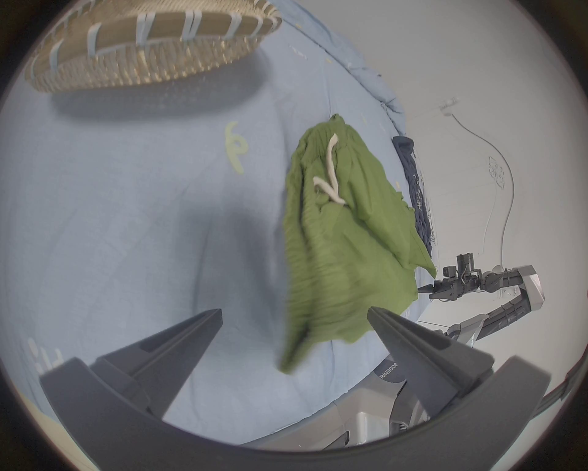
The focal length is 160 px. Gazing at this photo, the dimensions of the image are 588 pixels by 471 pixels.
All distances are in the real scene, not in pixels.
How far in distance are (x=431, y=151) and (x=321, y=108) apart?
1218 millimetres

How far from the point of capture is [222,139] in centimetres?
11.6

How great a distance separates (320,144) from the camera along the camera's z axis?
0.173 metres

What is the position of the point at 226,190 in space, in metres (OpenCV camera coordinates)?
(-0.053, -0.035, 0.115)

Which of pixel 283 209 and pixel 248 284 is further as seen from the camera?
pixel 283 209

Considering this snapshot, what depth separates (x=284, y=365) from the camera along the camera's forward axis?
11.7 centimetres

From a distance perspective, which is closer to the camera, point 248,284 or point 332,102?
point 248,284

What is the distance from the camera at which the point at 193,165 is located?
0.328 feet

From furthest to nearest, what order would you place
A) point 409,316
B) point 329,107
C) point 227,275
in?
point 409,316
point 329,107
point 227,275

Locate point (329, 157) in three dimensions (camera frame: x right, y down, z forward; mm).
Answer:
(41, -89, 168)

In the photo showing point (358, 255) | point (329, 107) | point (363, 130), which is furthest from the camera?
point (363, 130)

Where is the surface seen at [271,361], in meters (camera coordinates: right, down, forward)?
(-0.020, 0.107, 0.112)

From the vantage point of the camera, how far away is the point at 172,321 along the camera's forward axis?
77mm

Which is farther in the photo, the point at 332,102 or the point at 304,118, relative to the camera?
the point at 332,102

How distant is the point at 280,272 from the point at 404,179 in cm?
65.1

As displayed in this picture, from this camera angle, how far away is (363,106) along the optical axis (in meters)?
0.399

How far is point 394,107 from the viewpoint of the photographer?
0.649 meters

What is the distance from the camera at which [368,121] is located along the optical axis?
0.384m

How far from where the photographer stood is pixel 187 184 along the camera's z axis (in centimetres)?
9.7

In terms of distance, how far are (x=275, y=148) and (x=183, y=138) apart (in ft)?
0.286

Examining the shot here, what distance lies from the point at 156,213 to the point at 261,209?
8.0cm

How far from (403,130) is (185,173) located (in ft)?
3.683

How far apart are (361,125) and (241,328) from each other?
18.01 inches
